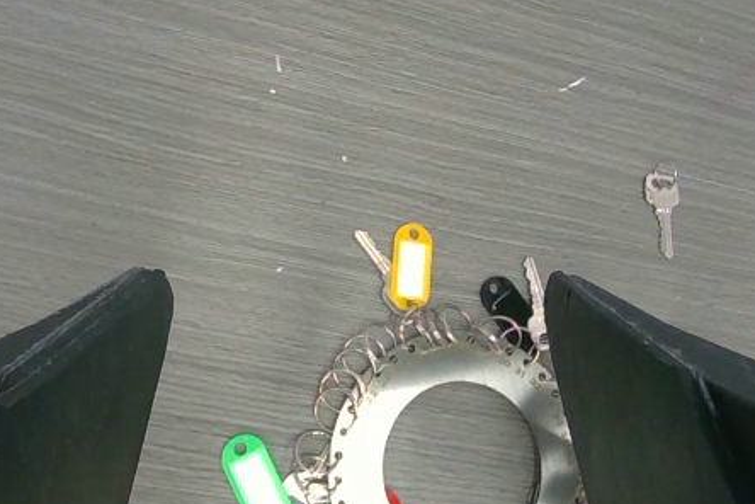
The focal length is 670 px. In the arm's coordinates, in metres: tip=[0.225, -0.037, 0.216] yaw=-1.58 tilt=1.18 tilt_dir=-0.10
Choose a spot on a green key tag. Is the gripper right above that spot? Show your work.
Green key tag: pixel (247, 463)
Where the gripper would land: (276, 355)
Offset right in the image ≈ -0.012 m
Offset up in the image ≈ -0.051 m
Image right, in the arm's axes = (cos(yaw), sin(yaw)) = (cos(-1.58), sin(-1.58)) = (-0.009, -1.000)
Image up, in the arm's axes = (-sin(yaw), cos(yaw)) = (1.000, -0.009)
Move = offset right × image right + offset up × image up = -0.012 × (-0.009, -1.000) + (-0.051) × (1.000, -0.009) = (-0.051, 0.012) m
New position = tip + move = (0.225, -0.037) + (-0.051, 0.012) = (0.174, -0.025) m
Length of the move = √((-0.051)² + 0.012²) = 0.052 m
Lined up (within 0.02 m)? 0.052 ≥ 0.02, so no
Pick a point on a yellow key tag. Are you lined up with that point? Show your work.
Yellow key tag: pixel (410, 269)
Where the gripper would land: (276, 355)
Offset right in the image ≈ 0.071 m
Offset up in the image ≈ 0.046 m
Image right, in the arm's axes = (cos(yaw), sin(yaw)) = (cos(-1.58), sin(-1.58)) = (-0.009, -1.000)
Image up, in the arm's axes = (-sin(yaw), cos(yaw)) = (1.000, -0.009)
Move = offset right × image right + offset up × image up = 0.071 × (-0.009, -1.000) + 0.046 × (1.000, -0.009) = (0.045, -0.071) m
New position = tip + move = (0.225, -0.037) + (0.045, -0.071) = (0.270, -0.108) m
Length of the move = √(0.045² + (-0.071)²) = 0.084 m
Lined up (within 0.02 m)? 0.084 ≥ 0.02, so no
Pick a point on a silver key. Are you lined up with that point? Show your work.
Silver key: pixel (660, 188)
Where the gripper would land: (276, 355)
Offset right in the image ≈ 0.235 m
Offset up in the image ≈ 0.104 m
Image right, in the arm's axes = (cos(yaw), sin(yaw)) = (cos(-1.58), sin(-1.58)) = (-0.009, -1.000)
Image up, in the arm's axes = (-sin(yaw), cos(yaw)) = (1.000, -0.009)
Move = offset right × image right + offset up × image up = 0.235 × (-0.009, -1.000) + 0.104 × (1.000, -0.009) = (0.102, -0.236) m
New position = tip + move = (0.225, -0.037) + (0.102, -0.236) = (0.327, -0.273) m
Length of the move = √(0.102² + (-0.236)²) = 0.257 m
Lined up (within 0.02 m)? 0.257 ≥ 0.02, so no
